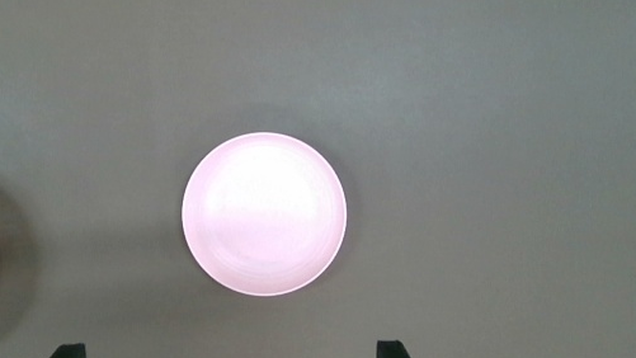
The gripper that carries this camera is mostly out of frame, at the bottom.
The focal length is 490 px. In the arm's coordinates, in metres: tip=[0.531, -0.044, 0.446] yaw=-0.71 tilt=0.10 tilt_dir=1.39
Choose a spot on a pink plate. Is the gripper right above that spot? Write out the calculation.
Pink plate: pixel (263, 202)
Going straight down, the gripper lands at: (271, 209)
Offset right in the image ≈ -0.009 m
Offset up in the image ≈ 0.008 m
Image right, in the arm's axes = (cos(yaw), sin(yaw)) = (cos(-0.71), sin(-0.71)) = (0.758, -0.652)
Image up, in the arm's axes = (-sin(yaw), cos(yaw)) = (0.652, 0.758)
Move = offset right × image right + offset up × image up = -0.009 × (0.758, -0.652) + 0.008 × (0.652, 0.758) = (-0.002, 0.012) m
New position = tip + move = (0.531, -0.044) + (-0.002, 0.012) = (0.529, -0.032) m
Length of the move = √((-0.002)² + 0.012²) = 0.012 m
Lined up (within 0.02 m)? 0.012 < 0.02, so yes
